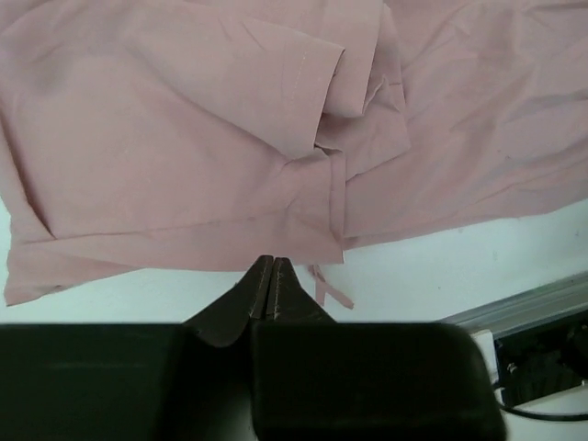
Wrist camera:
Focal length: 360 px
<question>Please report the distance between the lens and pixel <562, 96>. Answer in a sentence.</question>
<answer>The camera sees pixel <562, 96> at a depth of 0.286 m.</answer>
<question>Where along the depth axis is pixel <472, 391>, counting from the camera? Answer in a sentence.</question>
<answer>The scene depth at pixel <472, 391> is 0.031 m.</answer>
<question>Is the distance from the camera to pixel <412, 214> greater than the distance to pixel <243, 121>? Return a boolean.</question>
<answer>True</answer>
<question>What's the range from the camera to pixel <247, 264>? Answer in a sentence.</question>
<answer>The depth of pixel <247, 264> is 0.326 m.</answer>
